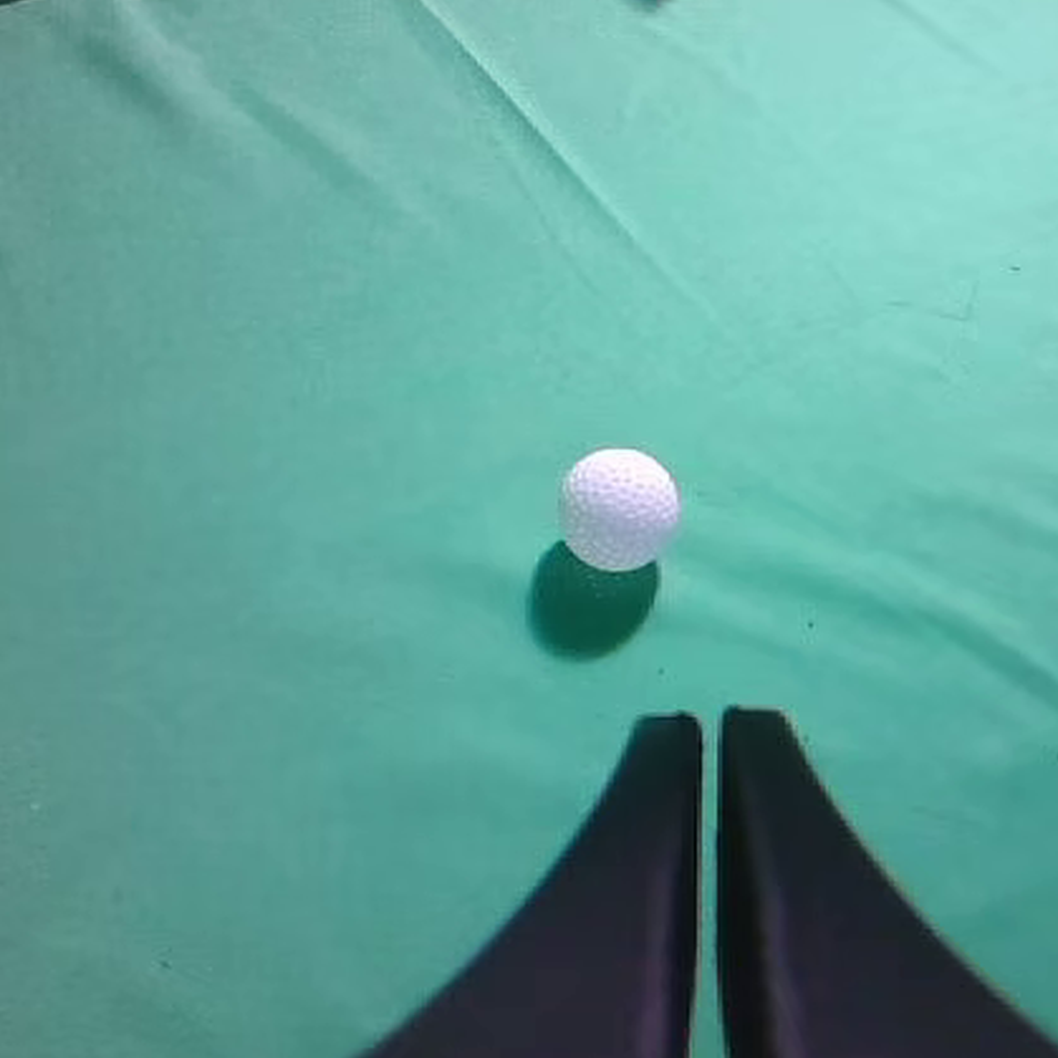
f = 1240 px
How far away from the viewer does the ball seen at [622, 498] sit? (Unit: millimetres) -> 384 millimetres
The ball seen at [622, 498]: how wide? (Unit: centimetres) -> 3.8 centimetres
